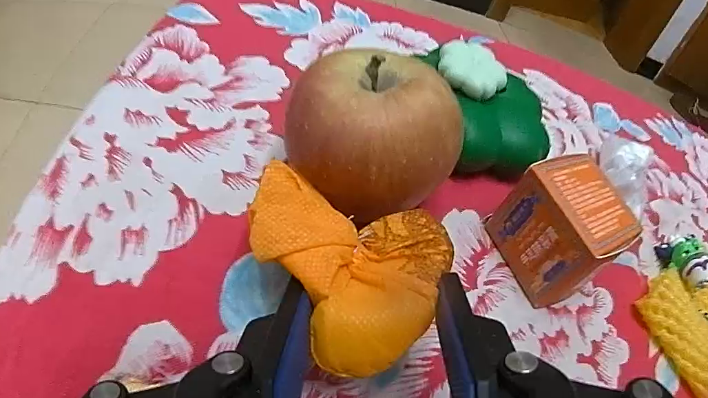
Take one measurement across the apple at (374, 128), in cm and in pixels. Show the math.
Real span ≈ 6.3 cm
Edges: (309, 67), (436, 187)
Apparent span = √((436 − 309)² + (187 − 67)²) = 175 px
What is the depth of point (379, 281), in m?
0.109
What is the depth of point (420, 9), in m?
1.616
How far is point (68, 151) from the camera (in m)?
0.151
